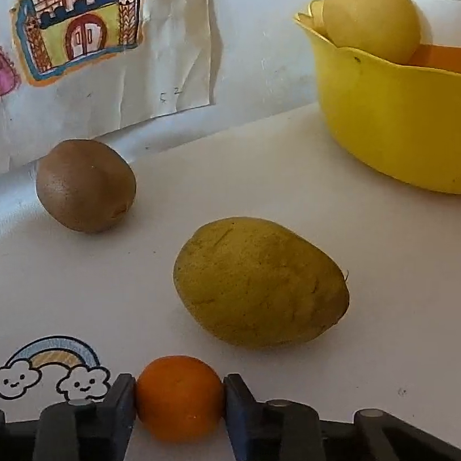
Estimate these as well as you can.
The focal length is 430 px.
Which side of the frame should the arm head for if it wants to avoid the yellow fruit at column 368, row 12: left or right?
A) left
B) right
Answer: A) left
If you swept your gaze across the photo from one side edge to the other, which edge, right or left, should you start from to reach the yellow plastic bowl at column 437, row 130 as late as possible?
A) left
B) right
Answer: A) left
If the robot grabbed the dull yellow-green lumpy lemon-like fruit at column 252, row 281 when it meant to grab the yellow fruit at column 368, row 12, did it err to the right or left?
A) right
B) left
Answer: B) left
To keep a napkin apart from the yellow plastic bowl at column 437, row 130, which side of the photo, left or right, should it be placed on?
A) left
B) right
Answer: A) left
